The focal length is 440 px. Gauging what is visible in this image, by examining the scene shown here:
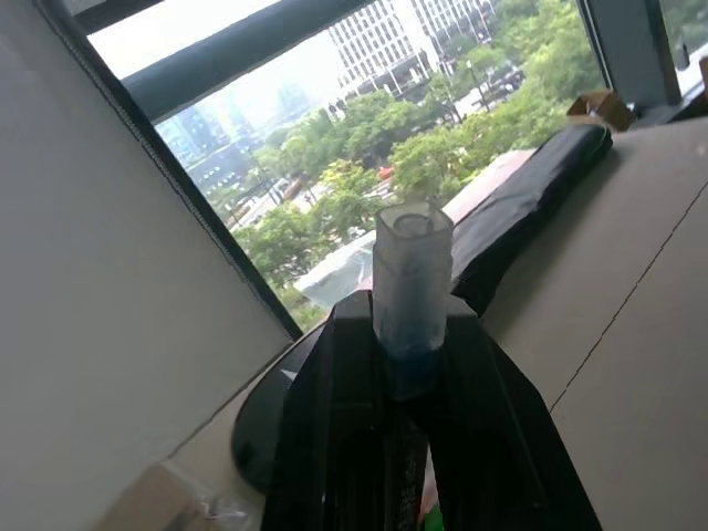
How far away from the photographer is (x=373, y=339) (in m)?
0.071

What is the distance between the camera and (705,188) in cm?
36.3

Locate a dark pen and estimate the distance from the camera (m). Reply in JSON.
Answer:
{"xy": [413, 277], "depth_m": 0.066}

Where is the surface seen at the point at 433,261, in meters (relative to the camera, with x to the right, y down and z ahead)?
(0.012, -0.001, 0.065)

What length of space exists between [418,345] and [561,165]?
1.531ft

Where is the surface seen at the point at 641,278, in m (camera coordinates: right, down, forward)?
(0.220, 0.009, 0.330)

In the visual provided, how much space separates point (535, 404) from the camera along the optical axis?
6.4 centimetres

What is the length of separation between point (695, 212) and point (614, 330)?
0.135 metres

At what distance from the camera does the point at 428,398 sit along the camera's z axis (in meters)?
0.073

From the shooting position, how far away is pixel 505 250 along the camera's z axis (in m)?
0.415

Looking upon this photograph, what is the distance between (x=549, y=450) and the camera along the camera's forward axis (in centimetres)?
6.0

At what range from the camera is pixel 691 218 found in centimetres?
34.7

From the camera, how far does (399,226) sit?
65 mm
